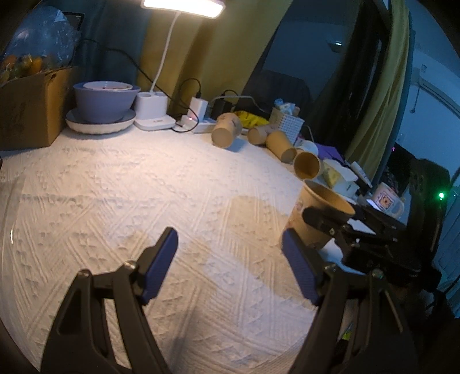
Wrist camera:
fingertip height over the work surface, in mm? ~51mm
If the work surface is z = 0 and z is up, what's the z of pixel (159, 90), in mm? ~82mm
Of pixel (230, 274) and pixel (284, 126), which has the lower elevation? pixel (230, 274)
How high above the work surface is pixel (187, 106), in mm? ~49mm
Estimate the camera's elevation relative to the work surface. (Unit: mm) ~147mm
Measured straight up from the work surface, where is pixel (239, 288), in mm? ~0mm
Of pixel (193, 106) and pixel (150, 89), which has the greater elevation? pixel (150, 89)
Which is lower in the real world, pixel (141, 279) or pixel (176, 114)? pixel (176, 114)
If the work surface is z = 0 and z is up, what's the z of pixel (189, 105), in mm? ~55mm
